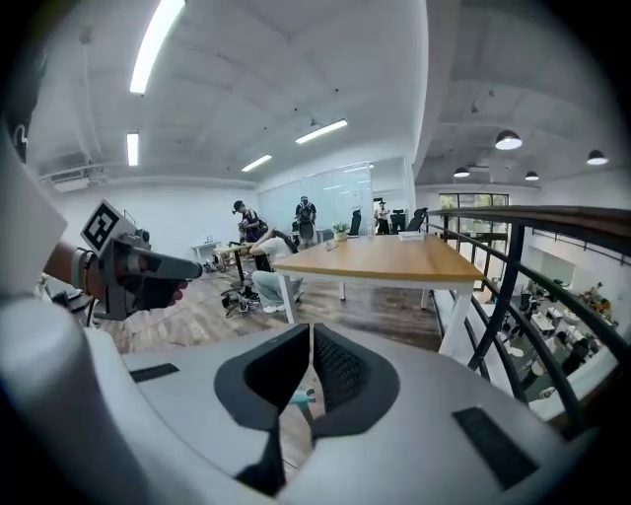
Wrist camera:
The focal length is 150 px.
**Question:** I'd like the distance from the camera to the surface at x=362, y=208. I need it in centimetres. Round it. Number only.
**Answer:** 379

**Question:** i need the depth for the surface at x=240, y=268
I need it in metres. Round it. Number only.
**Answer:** 2.63

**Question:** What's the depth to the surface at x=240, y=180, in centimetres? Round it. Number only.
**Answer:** 494

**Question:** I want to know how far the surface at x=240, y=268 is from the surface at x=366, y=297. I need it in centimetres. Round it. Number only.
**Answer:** 224

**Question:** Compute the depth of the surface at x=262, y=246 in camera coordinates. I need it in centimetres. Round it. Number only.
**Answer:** 155

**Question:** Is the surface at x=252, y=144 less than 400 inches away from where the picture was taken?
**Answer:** yep

